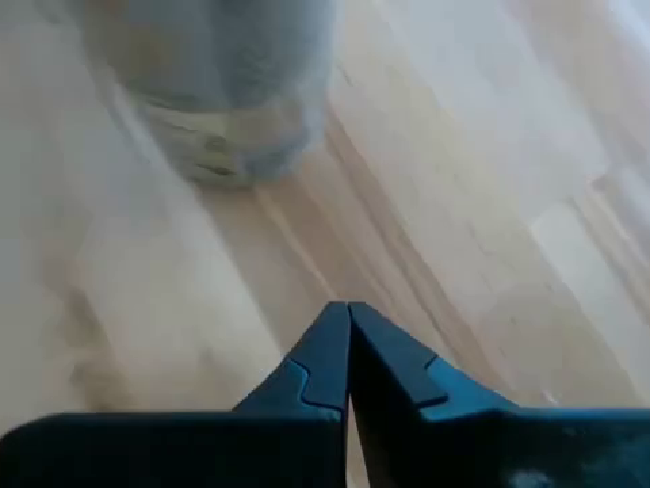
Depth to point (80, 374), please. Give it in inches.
4.9 in.
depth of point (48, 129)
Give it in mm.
142 mm.
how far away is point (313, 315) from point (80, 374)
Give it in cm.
7.0 cm.
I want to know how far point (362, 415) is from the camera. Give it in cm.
8.7 cm.
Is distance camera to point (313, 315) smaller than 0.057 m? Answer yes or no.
No.
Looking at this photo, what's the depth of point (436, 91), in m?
0.154 m.
